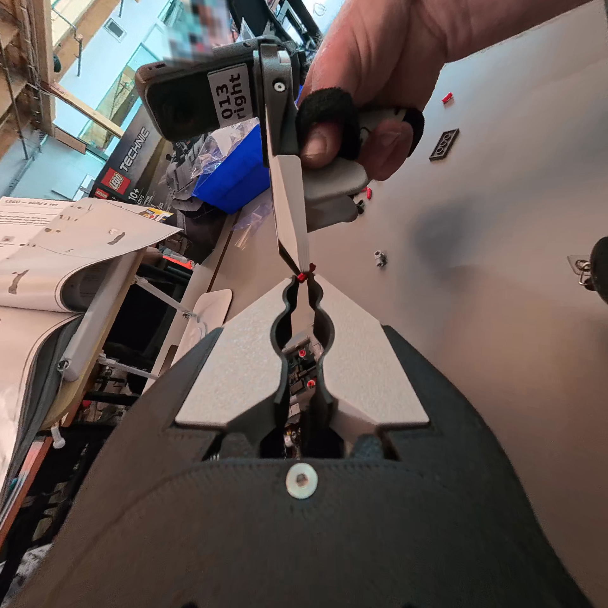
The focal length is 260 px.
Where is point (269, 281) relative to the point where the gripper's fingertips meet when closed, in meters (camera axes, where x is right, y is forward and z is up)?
(-0.054, 0.250, 0.020)

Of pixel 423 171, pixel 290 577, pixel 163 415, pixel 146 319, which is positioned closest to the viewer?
pixel 290 577

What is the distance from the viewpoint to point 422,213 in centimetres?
24.8

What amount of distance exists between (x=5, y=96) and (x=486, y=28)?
7.718 m

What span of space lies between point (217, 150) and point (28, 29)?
6.768 metres

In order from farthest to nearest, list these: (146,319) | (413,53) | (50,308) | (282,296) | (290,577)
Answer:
1. (146,319)
2. (50,308)
3. (413,53)
4. (282,296)
5. (290,577)

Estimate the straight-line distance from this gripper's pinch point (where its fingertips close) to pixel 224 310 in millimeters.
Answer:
352

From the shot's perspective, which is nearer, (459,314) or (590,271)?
(590,271)

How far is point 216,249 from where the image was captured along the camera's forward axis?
650mm

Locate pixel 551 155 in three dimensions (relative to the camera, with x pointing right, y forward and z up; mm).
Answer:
(183, 188, 109)

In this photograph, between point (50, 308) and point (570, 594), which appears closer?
point (570, 594)

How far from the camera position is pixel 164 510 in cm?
4.5

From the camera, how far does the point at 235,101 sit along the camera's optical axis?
0.199 metres

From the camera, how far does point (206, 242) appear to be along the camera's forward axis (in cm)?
65.1

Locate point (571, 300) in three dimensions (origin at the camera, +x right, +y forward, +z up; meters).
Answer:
(0.158, 0.150, 0.002)

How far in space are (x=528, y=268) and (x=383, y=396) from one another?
171mm

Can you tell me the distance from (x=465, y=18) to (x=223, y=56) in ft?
0.505

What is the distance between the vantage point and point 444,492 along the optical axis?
1.87 inches

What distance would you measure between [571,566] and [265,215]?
0.535 metres

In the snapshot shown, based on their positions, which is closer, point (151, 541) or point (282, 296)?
point (151, 541)

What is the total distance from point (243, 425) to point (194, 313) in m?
0.549

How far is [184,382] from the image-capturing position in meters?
0.073

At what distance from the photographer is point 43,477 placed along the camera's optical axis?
1.340 meters

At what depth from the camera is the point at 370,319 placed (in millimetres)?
98

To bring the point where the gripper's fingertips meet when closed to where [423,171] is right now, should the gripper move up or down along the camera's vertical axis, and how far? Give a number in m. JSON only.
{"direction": "up", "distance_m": 0.124}

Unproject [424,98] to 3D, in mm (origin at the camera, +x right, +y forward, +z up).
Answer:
(90, 190, 153)

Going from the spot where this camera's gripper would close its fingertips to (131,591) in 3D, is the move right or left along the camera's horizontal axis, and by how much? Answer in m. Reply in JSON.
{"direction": "left", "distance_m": 0.025}
